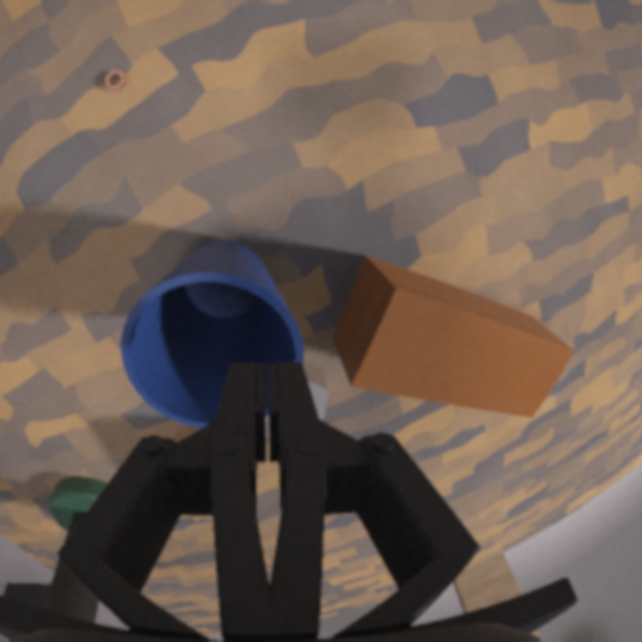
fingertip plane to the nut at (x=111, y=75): 10.2 cm
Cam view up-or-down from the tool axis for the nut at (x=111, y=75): Up
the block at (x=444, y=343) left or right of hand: Right
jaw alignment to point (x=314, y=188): 2.5 cm to the right, 3.8 cm up
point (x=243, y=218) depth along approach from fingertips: 10.7 cm
